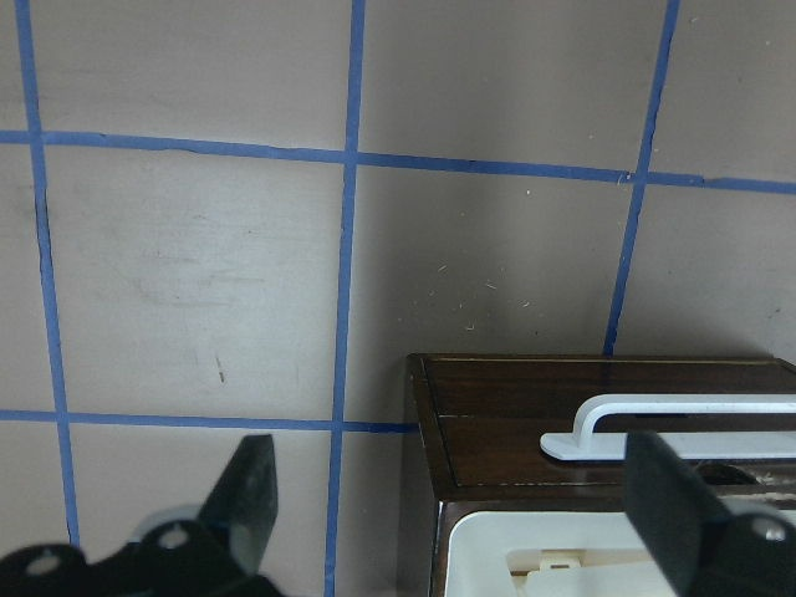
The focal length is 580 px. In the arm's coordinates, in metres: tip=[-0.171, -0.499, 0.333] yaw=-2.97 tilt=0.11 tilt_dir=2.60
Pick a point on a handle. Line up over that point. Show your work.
Handle: at (697, 404)
Going straight down, the gripper lands at: (396, 234)
Error right in the picture ≈ 0.184 m
Error up in the picture ≈ -0.091 m
Picture right, in the arm's axes = (cos(yaw), sin(yaw)) = (cos(-2.97), sin(-2.97)) = (-0.985, -0.171)
Picture up, in the arm's axes = (-sin(yaw), cos(yaw)) = (0.171, -0.985)
Move = error right × picture right + error up × picture up = 0.184 × (-0.985, -0.171) + (-0.091) × (0.171, -0.985) = (-0.197, 0.058) m
New position = tip + move = (-0.171, -0.499) + (-0.197, 0.058) = (-0.368, -0.441) m
Length of the move = √((-0.197)² + 0.058²) = 0.205 m
Lined up before the move (within 0.02 m)? 0.205 ≥ 0.02, so no
